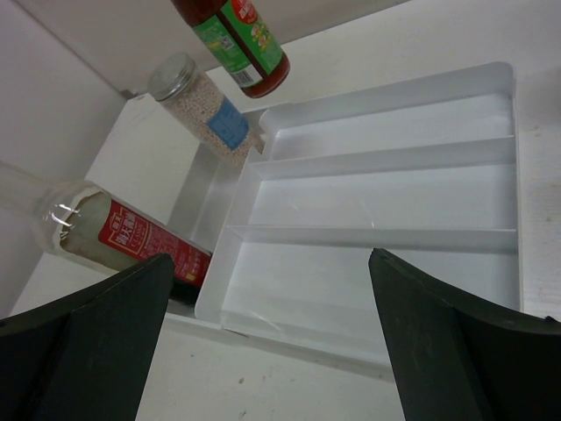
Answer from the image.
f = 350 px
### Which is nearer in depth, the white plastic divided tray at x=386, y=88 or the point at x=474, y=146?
The point at x=474, y=146

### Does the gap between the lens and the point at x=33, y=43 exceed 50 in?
No

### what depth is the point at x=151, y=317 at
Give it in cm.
12.3 cm

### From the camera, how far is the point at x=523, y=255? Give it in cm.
24.9 cm

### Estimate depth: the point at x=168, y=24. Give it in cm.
62.3 cm

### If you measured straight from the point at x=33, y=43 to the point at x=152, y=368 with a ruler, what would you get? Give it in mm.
715 mm

